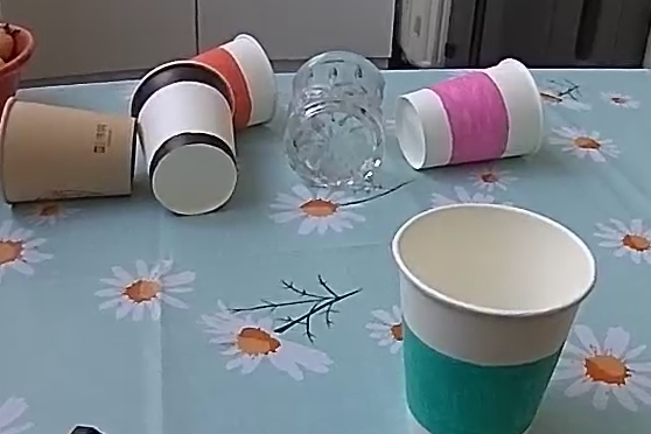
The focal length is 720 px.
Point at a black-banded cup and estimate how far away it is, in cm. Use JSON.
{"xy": [184, 144], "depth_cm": 41.2}
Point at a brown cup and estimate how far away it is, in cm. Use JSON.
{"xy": [62, 149], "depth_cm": 41.1}
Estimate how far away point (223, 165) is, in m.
0.428
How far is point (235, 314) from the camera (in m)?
0.364
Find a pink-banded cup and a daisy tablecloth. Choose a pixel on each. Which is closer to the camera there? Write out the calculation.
Pink-banded cup: pixel (469, 131), depth ≈ 49.5 cm
Daisy tablecloth: pixel (121, 377), depth ≈ 31.6 cm
Depths: 31.6 < 49.5
Closer: daisy tablecloth
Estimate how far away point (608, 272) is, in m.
0.426
